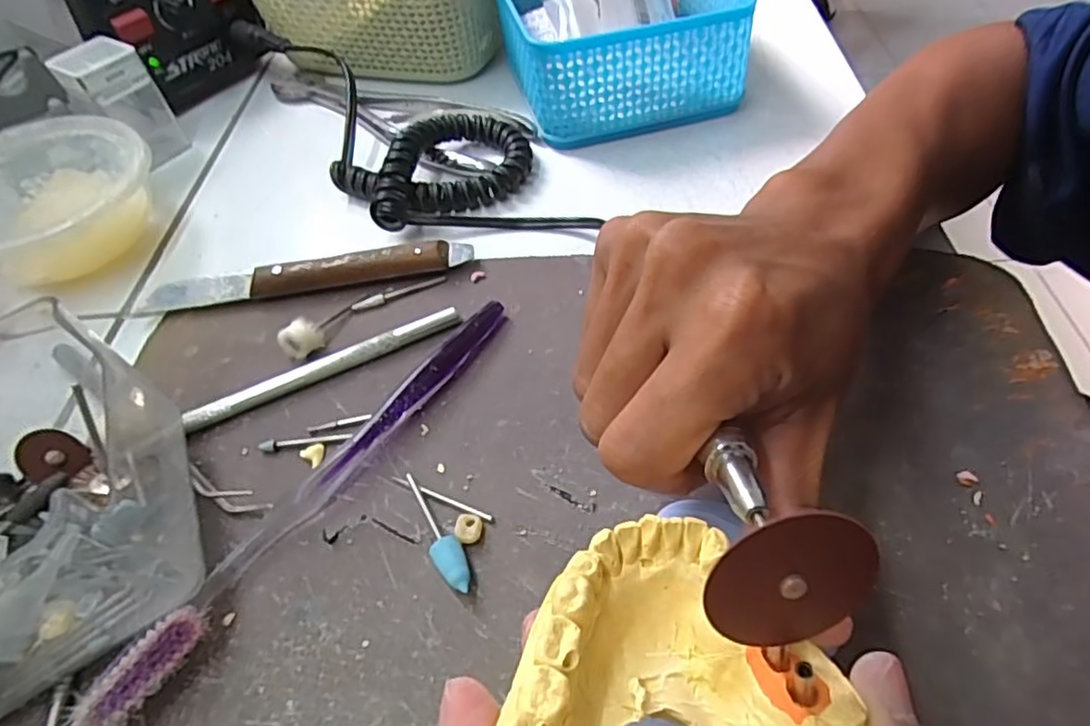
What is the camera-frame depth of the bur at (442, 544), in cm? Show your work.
Edge pixels: (407, 473), (468, 594)
True size across the line of sight: about 4.7 cm
Apparent size = sqrt((468 - 407)^2 + (594 - 473)^2) = 136 px
Focal length: about 650 px
Distance = focal length * true size / apparent size = 650 * 4.7 / 136 = 22.5 cm
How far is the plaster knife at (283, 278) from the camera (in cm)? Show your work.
Edge pixels: (137, 304), (474, 252)
True size across the line of sight: about 15.9 cm
Apparent size = sqrt((474 - 137)^2 + (304 - 252)^2) = 341 px
Distance = focal length * true size / apparent size = 650 * 15.9 / 341 = 30.3 cm
